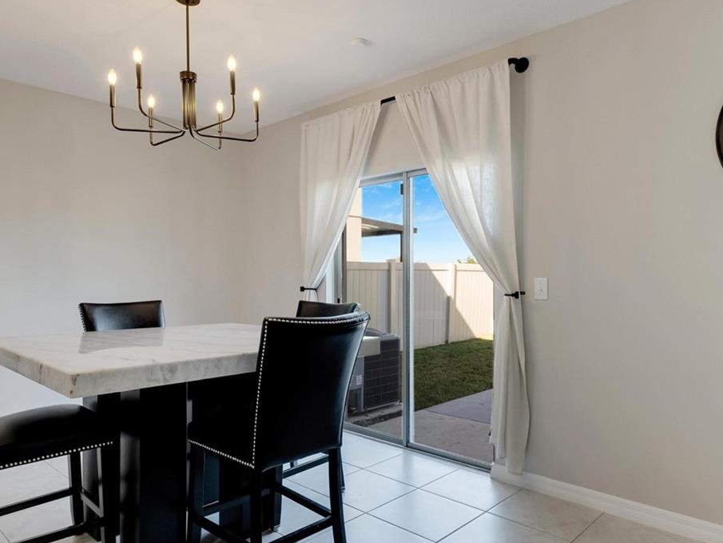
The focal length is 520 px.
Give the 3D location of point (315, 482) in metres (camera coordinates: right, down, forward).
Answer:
(-0.26, 1.21, 2.98)

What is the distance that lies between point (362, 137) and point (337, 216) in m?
0.61

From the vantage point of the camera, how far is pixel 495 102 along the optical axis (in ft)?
9.74

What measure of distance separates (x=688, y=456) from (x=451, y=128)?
2.13m

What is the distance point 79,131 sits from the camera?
389 cm

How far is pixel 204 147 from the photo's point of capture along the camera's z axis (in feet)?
15.5

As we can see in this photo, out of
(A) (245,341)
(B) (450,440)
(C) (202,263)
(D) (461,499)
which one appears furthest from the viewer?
(C) (202,263)

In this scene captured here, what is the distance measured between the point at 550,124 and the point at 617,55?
0.44 meters

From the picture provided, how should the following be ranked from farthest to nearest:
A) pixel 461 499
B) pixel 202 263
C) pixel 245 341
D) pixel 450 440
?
1. pixel 202 263
2. pixel 450 440
3. pixel 461 499
4. pixel 245 341

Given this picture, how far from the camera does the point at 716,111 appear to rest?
229 centimetres

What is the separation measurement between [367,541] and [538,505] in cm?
97

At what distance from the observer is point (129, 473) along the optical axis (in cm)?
202

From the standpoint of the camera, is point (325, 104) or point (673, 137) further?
point (325, 104)

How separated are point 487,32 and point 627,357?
189 cm

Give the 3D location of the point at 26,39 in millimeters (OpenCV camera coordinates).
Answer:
(-1893, -1311, 2940)

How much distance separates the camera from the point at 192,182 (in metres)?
4.58

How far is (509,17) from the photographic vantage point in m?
2.72

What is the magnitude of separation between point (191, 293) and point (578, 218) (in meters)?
3.26

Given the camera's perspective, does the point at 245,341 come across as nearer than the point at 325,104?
Yes

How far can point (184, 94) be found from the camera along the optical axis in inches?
90.5

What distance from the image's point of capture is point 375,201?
3.99 m

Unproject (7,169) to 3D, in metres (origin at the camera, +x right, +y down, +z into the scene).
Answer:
(-2.42, -0.70, 3.56)

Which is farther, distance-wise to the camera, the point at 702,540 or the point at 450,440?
the point at 450,440
